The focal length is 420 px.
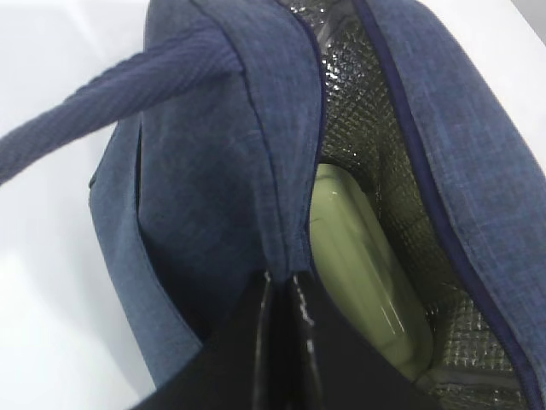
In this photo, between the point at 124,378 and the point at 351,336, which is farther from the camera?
the point at 124,378

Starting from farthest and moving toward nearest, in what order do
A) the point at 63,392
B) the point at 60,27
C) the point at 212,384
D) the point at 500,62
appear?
the point at 500,62 > the point at 60,27 > the point at 63,392 > the point at 212,384

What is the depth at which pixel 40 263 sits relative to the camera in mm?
234

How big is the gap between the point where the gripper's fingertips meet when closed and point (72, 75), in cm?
24.5

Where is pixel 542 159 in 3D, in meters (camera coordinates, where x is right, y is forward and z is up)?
(0.301, 0.474, 0.036)

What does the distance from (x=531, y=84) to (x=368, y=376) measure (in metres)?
0.58

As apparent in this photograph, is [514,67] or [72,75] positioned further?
[514,67]

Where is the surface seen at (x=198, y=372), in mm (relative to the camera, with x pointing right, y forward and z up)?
(-13, 74, -32)

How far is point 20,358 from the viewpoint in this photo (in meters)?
0.21

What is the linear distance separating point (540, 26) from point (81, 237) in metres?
0.66

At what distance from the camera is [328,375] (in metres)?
0.07

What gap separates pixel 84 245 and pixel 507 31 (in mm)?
588

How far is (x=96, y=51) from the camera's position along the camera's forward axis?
30.6 centimetres

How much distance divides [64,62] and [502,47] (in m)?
0.52

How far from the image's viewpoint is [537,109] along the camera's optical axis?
516 mm

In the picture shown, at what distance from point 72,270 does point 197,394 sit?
199 mm

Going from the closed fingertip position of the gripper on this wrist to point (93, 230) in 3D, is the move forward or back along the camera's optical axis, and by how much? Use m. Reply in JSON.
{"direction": "forward", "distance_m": 0.131}

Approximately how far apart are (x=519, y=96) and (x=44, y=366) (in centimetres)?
54.8

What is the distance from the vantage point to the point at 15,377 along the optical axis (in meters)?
0.21

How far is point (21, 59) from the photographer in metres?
0.28

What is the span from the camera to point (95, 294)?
0.782ft

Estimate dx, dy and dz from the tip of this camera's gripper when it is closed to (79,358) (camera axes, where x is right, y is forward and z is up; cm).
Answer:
(-10.4, 10.3, -5.6)

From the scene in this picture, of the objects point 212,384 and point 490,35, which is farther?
point 490,35

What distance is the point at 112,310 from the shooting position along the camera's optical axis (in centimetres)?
23.8

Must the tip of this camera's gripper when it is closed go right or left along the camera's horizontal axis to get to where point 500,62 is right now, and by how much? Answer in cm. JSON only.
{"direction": "right", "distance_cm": 28.1}

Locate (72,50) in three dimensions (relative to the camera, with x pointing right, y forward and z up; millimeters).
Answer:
(-141, 298, 99)

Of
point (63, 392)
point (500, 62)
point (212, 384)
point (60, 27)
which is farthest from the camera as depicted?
point (500, 62)
